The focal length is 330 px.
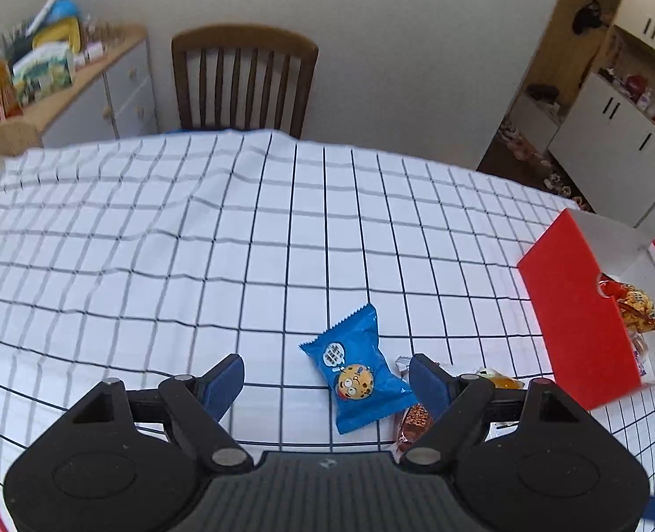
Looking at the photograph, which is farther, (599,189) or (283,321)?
(599,189)

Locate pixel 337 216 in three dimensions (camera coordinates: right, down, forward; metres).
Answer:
(0.011, -0.055, 0.366)

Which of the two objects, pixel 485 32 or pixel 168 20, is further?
pixel 485 32

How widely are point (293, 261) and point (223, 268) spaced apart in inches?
2.65

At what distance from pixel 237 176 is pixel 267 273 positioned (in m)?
0.14

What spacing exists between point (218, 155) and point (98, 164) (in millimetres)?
177

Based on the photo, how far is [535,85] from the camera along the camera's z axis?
2.15 meters

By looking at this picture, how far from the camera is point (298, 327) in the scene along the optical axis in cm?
28.0

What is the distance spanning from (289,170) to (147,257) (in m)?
0.20

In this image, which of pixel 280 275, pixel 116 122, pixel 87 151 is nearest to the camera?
pixel 280 275

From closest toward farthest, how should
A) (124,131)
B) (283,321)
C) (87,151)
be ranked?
1. (283,321)
2. (87,151)
3. (124,131)

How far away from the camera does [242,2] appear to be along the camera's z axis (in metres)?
0.70

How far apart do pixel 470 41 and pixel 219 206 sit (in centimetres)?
102.8

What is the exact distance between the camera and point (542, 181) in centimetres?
207.6

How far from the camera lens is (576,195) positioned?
1.86 metres

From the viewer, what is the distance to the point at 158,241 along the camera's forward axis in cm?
30.1

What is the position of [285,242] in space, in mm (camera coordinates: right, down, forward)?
(-43, -24, 332)

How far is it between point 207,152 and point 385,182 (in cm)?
23.4

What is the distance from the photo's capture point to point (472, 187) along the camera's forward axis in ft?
1.49

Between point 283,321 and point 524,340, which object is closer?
point 283,321

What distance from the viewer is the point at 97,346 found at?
23.1 cm

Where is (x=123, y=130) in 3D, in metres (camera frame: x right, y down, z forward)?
(-0.545, -0.370, 0.711)

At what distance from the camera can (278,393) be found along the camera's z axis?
0.797 ft
